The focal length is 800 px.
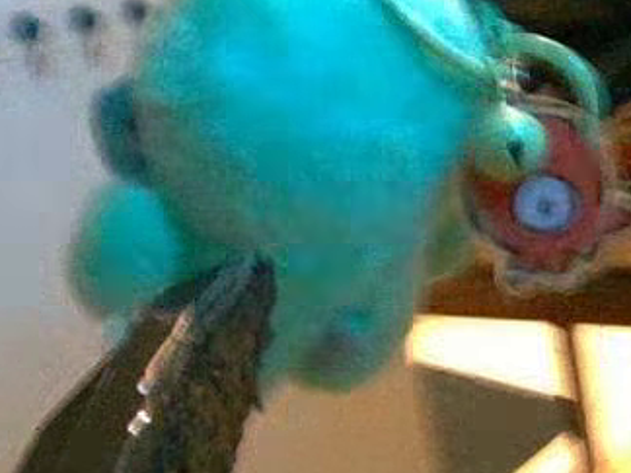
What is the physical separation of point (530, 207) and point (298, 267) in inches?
1.65

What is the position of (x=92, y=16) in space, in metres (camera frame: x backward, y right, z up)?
(-0.553, -0.157, 0.156)

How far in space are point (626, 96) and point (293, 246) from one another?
100mm

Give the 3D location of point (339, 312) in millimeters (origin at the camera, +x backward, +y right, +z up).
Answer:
(-140, 4, -13)

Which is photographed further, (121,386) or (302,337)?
(302,337)

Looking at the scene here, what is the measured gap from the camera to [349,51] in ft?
0.409

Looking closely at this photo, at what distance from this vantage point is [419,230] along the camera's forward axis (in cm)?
13.5

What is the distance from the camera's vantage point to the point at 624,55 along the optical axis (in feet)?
0.593

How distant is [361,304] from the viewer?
5.52 inches

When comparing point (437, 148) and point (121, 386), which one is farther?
point (437, 148)

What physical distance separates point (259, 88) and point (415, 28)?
27mm

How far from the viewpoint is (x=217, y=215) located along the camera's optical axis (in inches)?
5.17

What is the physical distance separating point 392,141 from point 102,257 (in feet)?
0.179

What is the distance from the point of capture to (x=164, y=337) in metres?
0.089

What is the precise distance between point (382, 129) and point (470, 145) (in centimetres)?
1.7

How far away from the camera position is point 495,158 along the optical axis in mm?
133

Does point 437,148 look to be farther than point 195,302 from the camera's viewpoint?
Yes

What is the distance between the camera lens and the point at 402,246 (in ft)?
0.442

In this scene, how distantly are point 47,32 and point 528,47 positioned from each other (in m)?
0.462

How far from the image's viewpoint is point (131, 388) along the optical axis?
0.272 feet

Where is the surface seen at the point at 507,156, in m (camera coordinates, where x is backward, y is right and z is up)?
(-0.133, 0.033, 0.014)
